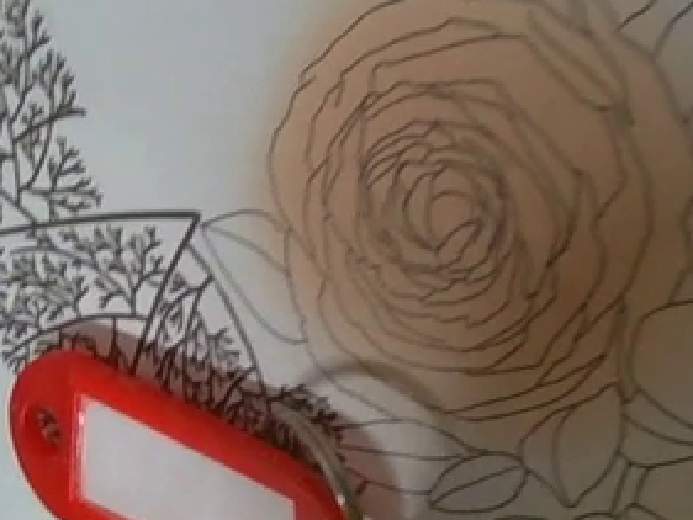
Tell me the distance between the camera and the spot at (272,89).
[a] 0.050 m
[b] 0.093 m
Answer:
b
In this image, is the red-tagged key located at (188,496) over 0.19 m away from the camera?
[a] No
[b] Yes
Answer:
a
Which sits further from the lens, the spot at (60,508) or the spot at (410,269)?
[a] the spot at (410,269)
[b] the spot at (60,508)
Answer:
b
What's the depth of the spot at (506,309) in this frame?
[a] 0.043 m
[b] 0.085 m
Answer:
b
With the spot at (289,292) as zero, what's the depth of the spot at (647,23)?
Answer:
-0.023 m
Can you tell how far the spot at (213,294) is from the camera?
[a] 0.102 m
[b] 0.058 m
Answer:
a
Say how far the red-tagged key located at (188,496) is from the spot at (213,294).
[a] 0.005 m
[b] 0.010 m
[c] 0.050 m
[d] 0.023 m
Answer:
d
